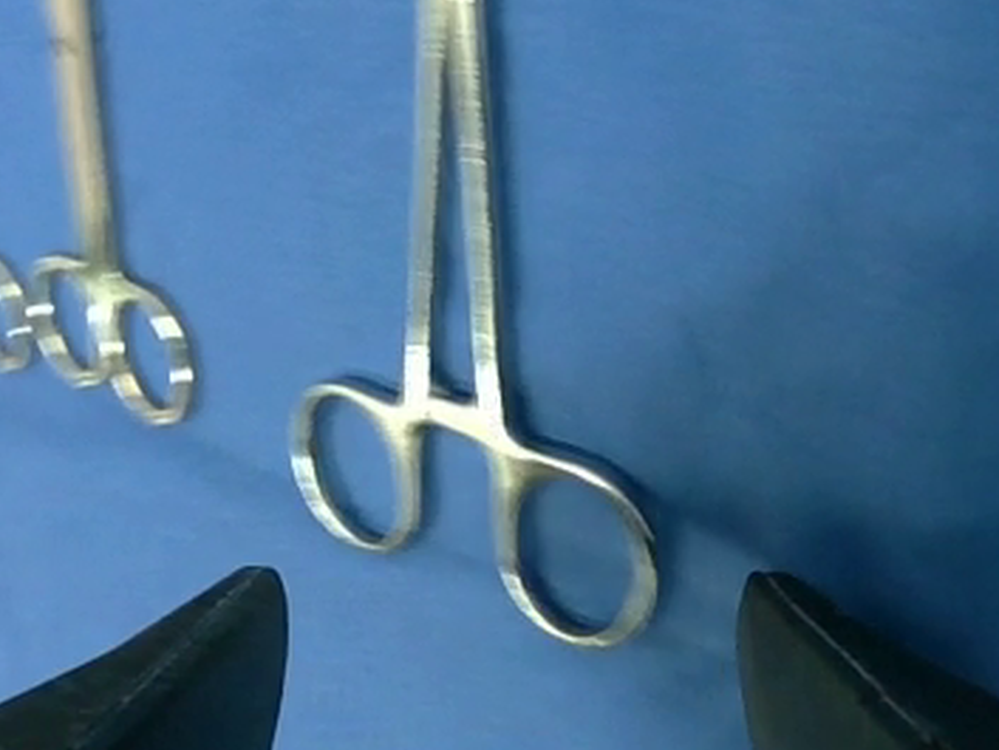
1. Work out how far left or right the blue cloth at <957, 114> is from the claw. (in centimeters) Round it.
My estimate is 5 cm right.
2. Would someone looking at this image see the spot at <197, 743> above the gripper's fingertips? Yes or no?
No.
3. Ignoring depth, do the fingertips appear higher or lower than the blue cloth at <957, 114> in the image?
In the image, the fingertips appear lower than the blue cloth at <957, 114>.
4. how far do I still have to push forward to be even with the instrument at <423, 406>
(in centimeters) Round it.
That'd be 3 cm.
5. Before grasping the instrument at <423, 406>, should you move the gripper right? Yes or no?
No.
